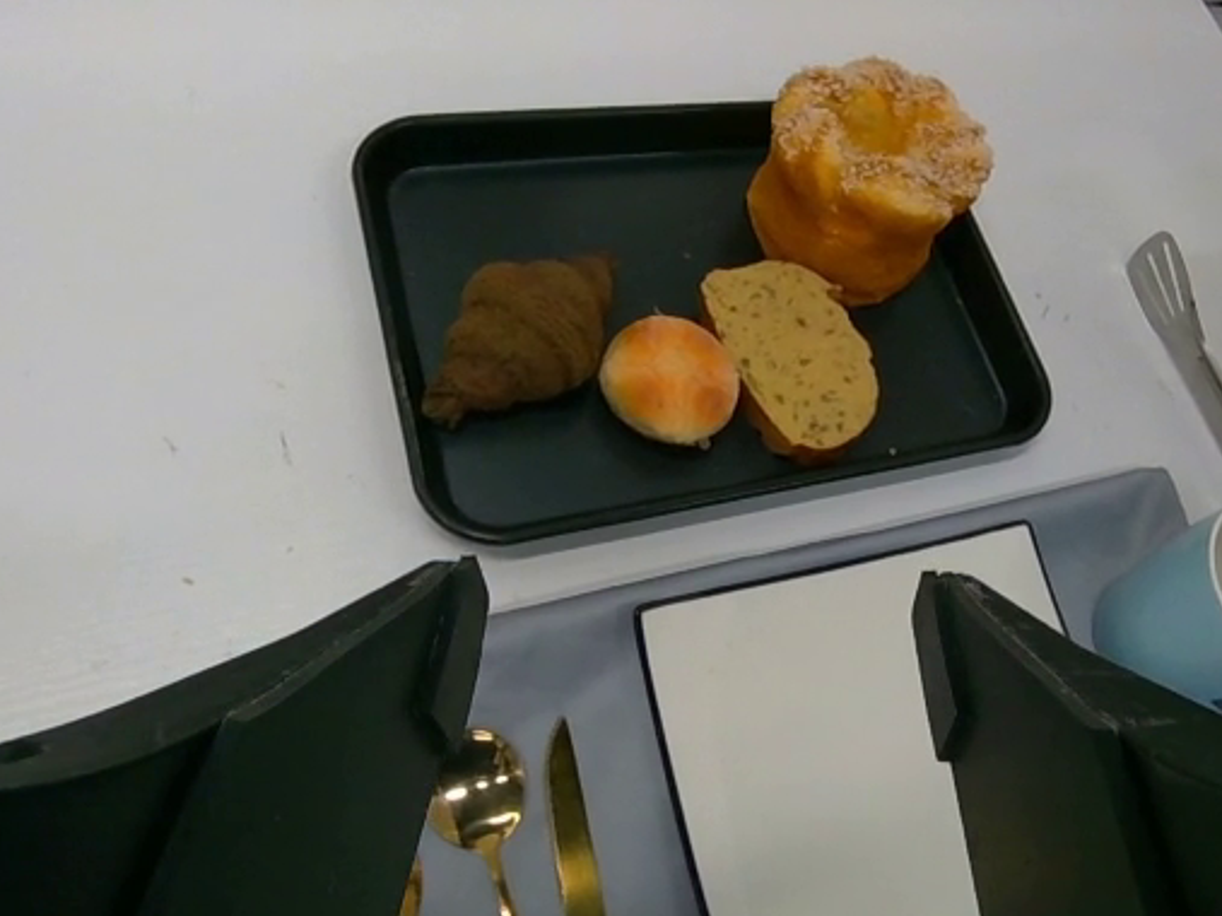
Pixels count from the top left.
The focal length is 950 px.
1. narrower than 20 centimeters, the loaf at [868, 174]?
Yep.
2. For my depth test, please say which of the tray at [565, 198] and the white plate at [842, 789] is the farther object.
tray
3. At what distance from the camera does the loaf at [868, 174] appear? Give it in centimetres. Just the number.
47.5
